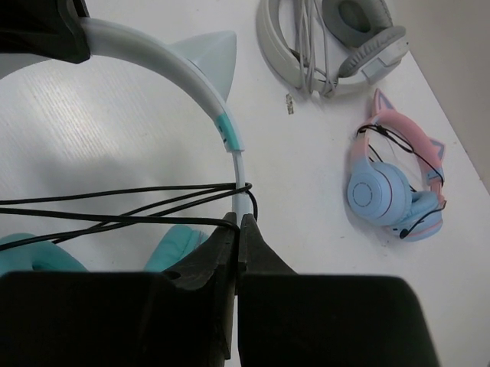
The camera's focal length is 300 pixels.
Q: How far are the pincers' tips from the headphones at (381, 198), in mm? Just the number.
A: 287
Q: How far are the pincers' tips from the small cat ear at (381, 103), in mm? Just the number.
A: 410
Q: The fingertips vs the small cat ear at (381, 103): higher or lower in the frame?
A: lower
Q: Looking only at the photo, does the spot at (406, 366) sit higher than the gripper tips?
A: no
